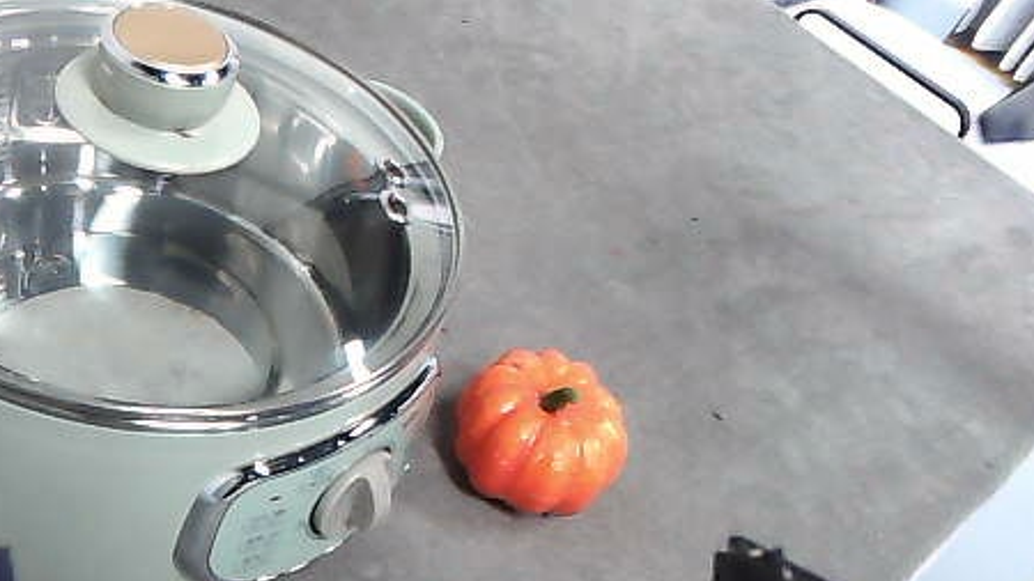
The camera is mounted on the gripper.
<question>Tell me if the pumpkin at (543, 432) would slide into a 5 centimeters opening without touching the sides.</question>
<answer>no</answer>
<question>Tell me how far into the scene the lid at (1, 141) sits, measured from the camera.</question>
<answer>about 44.5 centimeters</answer>
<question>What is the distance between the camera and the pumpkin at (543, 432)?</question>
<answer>about 48.1 centimeters</answer>
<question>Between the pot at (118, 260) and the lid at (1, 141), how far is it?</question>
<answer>about 9.0 centimeters</answer>
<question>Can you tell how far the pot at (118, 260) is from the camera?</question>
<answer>about 51.7 centimeters</answer>
